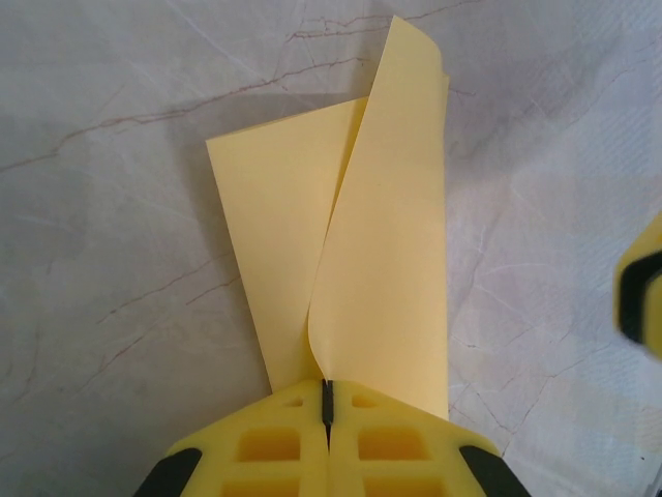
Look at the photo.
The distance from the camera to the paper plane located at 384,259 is 4.0 inches.
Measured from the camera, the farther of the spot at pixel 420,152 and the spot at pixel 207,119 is the spot at pixel 420,152.
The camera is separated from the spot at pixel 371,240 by 3.9 inches.
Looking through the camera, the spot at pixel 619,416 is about 11.0 inches away.
